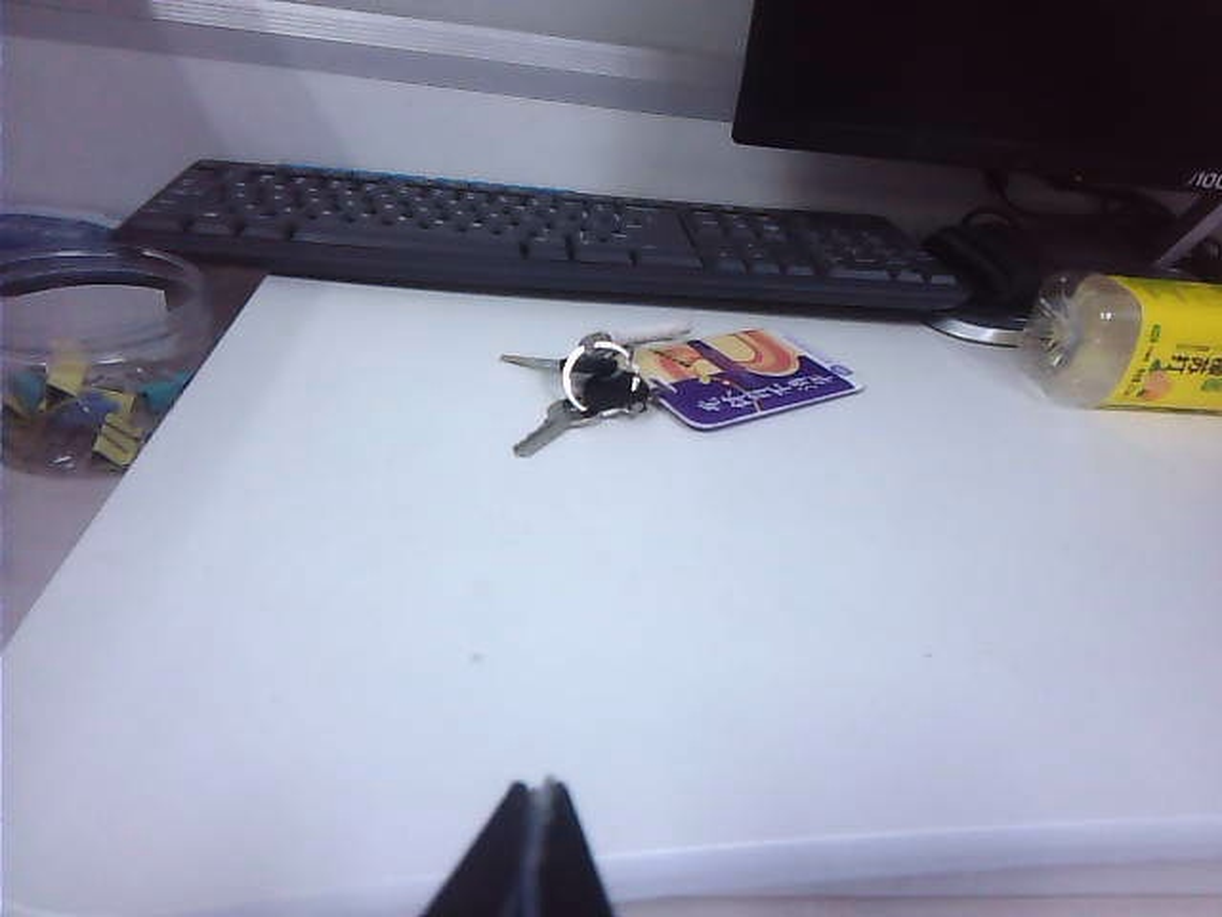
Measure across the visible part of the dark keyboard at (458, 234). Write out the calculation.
Actual span ≈ 43.2 cm
Opposite edges: (140, 208), (951, 275)
Span in the image = √((951 - 140)² + (275 - 208)²) = 814 px
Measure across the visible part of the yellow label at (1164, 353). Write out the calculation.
Actual span ≈ 6.1 cm
Opposite edges: (1162, 408), (1168, 282)
Span in the image = √((1168 - 1162)² + (408 - 282)²) = 126 px
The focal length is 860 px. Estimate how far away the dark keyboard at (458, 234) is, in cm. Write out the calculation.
Depth = focal length · actual span / span in the image = 860 · 43.2 / 814 = 45.6 cm
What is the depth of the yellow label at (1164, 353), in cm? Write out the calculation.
Depth = focal length · actual span / span in the image = 860 · 6.1 / 126 = 41.6 cm
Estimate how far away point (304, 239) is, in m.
0.431
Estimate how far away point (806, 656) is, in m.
0.261
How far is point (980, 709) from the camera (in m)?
0.252
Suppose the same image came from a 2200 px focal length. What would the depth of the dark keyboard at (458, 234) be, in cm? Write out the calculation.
Depth = focal length · actual span / span in the image = 2200 · 43.2 / 814 = 116.8 cm
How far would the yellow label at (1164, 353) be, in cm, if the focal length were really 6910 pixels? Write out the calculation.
Depth = focal length · actual span / span in the image = 6910 · 6.1 / 126 = 334.5 cm
